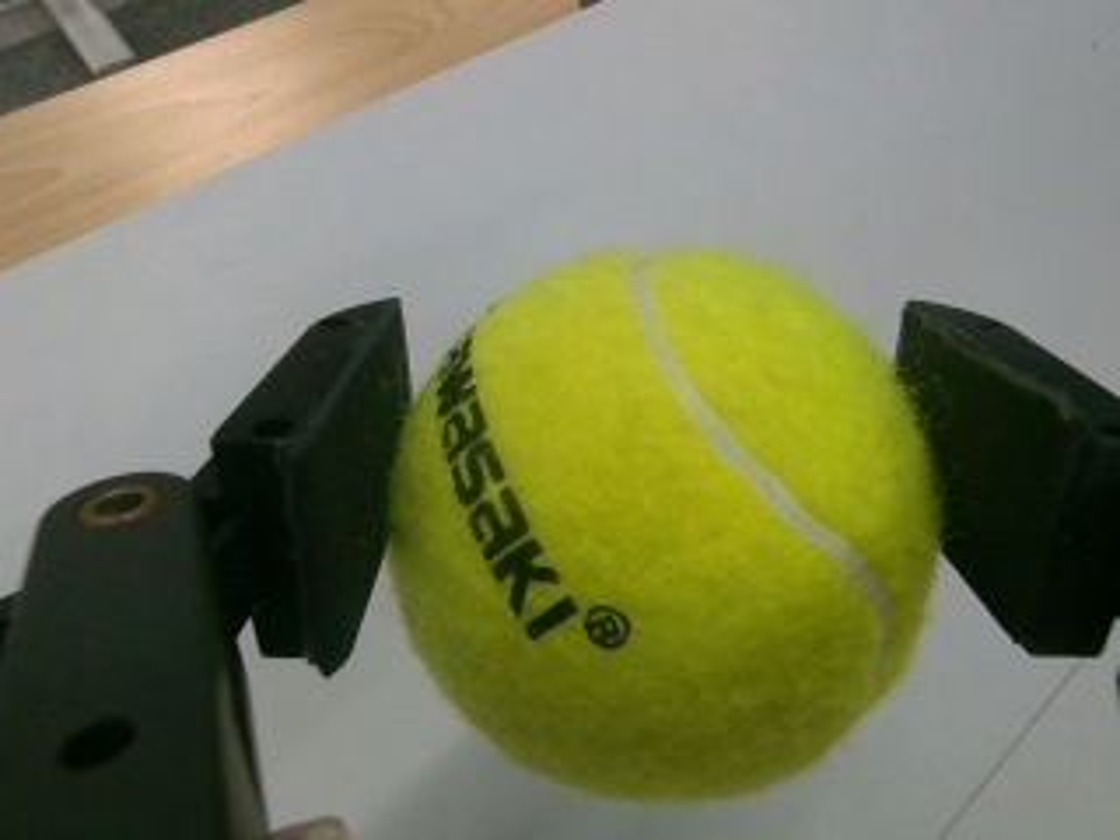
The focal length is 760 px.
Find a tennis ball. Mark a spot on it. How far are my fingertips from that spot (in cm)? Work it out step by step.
Where the fingertips would meet: at (635, 387), depth ≈ 10.8 cm
Tennis ball: at (666, 502), depth ≈ 7.8 cm
Forward = object depth - fingertip depth = 7.8 - 10.8 = -3.0 cm
Right of the fingertips ≈ 0.2 cm
Down from the fingertips ≈ 1.3 cm
Distance = √(forward² + right² + down²) = √((-3.0)² + 0.2² + 1.3²) = 3.3 cm
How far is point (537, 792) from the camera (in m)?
0.181
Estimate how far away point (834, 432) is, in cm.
8.3
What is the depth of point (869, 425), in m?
0.086
